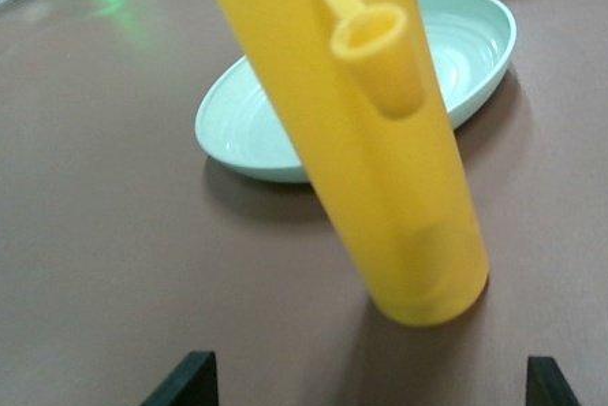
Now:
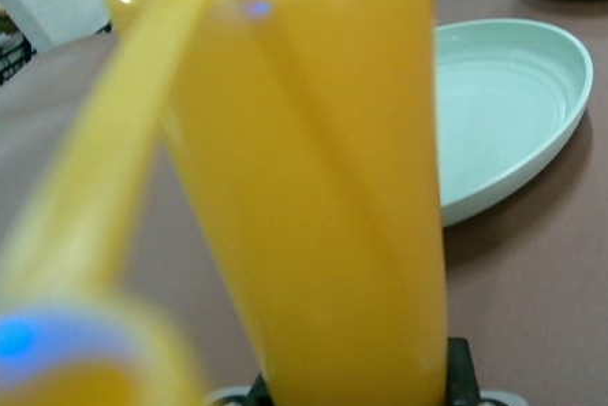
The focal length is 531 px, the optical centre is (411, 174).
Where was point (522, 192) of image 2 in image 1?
[468, 123]
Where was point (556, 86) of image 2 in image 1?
[482, 41]
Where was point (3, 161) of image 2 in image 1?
out of view
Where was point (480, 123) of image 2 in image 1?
hidden
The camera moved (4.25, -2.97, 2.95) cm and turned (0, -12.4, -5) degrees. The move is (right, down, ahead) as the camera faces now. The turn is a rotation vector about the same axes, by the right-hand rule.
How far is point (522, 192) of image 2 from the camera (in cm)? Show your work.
In image 1: (468, 123)
Lens distortion: small
Corrected for the turn = (468, 123) rotated by (0, 12.4, 5) degrees = (593, 131)
Shift in x = 593 − 522 = 71 px
Pixels from centre = 593 − 411 = 182 px
Depth = (focal length × move right − pixels from centre × move ahead) / shift = (531 × 4.25 − 182 × 2.95) / 71 = (2256.75 − 536.9) / 71 = 1719.85 / 71 = 24.2 cm
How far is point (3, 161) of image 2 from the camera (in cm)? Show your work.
In image 1: out of view, so can't triangulate
Depth ≈ 55.2 cm
